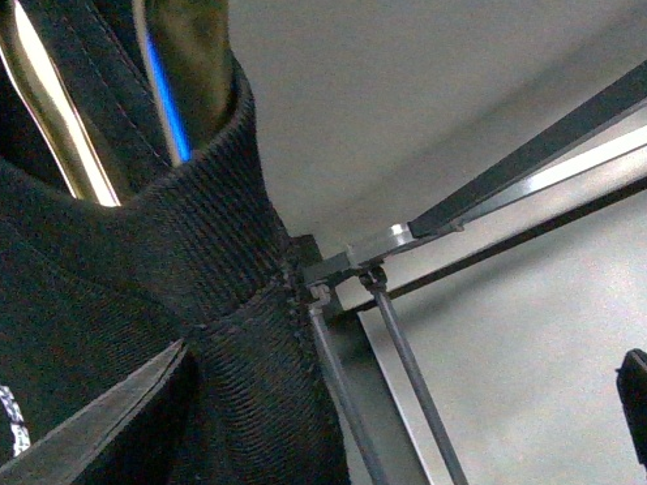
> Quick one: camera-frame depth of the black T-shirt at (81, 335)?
Roughly 12 cm.
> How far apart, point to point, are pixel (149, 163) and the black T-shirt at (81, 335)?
Roughly 5 cm.
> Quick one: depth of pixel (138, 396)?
Roughly 8 cm.
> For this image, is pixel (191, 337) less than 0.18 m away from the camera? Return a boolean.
True
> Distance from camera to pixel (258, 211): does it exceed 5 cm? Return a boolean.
True
